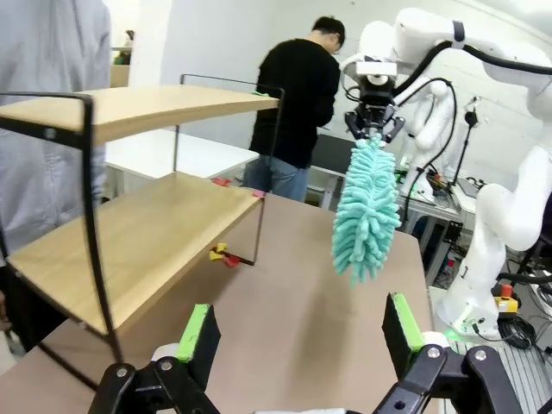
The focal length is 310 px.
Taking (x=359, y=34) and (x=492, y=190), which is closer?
(x=492, y=190)

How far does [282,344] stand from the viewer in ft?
1.536

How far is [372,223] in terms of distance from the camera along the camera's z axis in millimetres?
289

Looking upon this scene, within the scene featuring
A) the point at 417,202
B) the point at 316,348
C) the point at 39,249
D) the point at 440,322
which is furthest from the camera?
the point at 417,202

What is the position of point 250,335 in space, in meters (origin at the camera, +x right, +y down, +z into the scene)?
(-0.042, 0.198, 0.475)

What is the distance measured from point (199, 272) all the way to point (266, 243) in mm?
198

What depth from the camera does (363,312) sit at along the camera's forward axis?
0.565 meters

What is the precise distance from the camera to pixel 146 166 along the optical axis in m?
1.097

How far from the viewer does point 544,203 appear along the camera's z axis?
533 millimetres

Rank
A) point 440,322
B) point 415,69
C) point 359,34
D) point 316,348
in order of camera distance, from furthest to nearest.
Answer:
1. point 359,34
2. point 440,322
3. point 415,69
4. point 316,348

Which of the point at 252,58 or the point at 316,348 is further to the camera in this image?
the point at 252,58

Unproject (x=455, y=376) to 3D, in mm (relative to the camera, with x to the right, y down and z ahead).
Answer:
(57, 52, 78)

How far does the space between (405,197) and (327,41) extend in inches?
38.72

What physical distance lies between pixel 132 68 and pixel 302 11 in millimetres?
2124

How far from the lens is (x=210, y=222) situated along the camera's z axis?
0.452 metres

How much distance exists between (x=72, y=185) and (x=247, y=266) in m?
0.411

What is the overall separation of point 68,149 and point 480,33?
882 mm

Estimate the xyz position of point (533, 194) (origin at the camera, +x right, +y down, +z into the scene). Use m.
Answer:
(0.579, -0.039, 0.534)

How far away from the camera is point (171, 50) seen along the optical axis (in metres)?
1.745

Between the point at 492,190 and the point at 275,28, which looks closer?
the point at 492,190

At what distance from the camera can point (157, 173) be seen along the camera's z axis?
3.430ft

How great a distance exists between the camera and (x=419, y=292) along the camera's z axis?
0.649m

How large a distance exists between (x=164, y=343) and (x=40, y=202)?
36.3 centimetres
